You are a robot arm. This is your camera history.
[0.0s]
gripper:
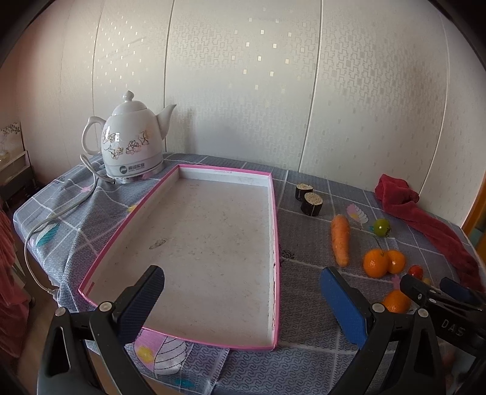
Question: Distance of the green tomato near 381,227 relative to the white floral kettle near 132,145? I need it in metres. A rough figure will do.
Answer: 0.48

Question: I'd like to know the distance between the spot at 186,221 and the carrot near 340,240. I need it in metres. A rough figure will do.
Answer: 0.21

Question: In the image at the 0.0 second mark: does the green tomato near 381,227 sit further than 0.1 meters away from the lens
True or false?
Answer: True.

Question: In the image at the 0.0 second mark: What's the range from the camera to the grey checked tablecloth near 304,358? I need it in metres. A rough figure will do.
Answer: 0.12

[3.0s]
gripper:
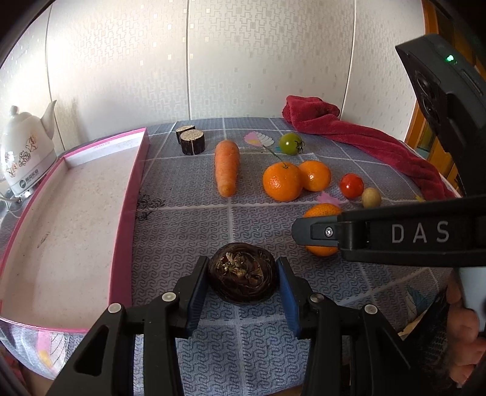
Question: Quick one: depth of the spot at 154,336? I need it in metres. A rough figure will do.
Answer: 0.05

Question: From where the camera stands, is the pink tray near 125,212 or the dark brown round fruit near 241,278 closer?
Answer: dark brown round fruit

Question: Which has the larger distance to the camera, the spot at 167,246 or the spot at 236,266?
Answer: spot at 167,246

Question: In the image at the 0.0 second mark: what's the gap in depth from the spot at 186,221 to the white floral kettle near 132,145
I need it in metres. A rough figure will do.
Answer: 0.05

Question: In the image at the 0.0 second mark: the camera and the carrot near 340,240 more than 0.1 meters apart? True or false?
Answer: True.

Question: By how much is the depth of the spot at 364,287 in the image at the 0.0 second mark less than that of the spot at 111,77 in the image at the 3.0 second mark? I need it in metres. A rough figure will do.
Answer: 0.07

